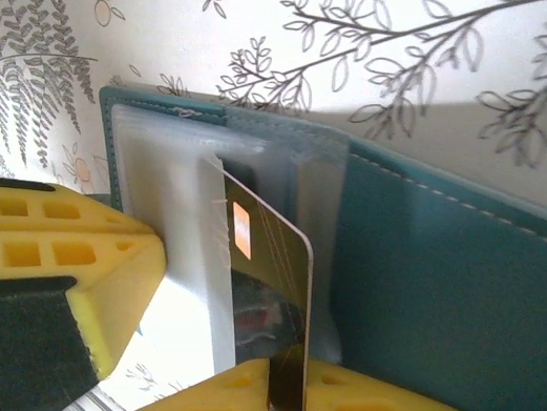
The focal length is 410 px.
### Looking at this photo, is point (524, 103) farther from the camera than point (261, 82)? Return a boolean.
False

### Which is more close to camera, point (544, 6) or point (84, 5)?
point (544, 6)

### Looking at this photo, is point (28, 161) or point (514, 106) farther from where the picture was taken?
point (28, 161)

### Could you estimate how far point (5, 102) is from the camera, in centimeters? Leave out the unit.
20.1

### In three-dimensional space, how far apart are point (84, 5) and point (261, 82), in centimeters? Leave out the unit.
7.8

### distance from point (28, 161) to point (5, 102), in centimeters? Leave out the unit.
2.9

